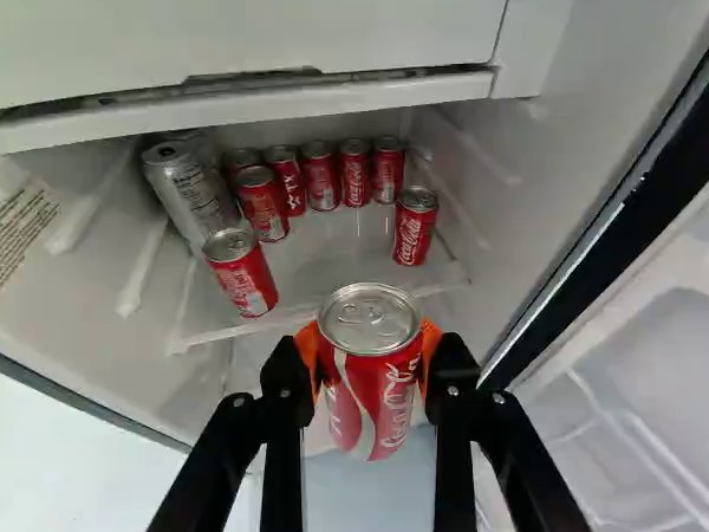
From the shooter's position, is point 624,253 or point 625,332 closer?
point 625,332

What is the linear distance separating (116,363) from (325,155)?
0.368 meters

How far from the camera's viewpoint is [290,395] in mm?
121

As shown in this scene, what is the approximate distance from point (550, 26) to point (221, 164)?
0.426 m

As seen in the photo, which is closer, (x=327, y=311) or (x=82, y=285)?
(x=327, y=311)

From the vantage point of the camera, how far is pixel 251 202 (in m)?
0.411

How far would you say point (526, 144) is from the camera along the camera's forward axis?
0.821 feet

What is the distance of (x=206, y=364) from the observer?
0.417 m

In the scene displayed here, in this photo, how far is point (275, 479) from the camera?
9.1 centimetres

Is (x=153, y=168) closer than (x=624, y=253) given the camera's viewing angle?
No

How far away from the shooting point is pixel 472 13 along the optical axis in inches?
7.16

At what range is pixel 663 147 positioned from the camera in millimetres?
157

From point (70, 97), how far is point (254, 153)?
11.86 inches

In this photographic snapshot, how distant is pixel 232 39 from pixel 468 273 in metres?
0.352

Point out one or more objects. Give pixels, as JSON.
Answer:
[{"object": "red soda can", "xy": [369, 377]}]

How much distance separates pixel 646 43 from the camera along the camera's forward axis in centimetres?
14.8

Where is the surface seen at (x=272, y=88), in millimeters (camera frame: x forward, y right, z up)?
(197, -55, 120)

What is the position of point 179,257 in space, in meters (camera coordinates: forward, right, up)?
(0.406, -0.244, 0.012)
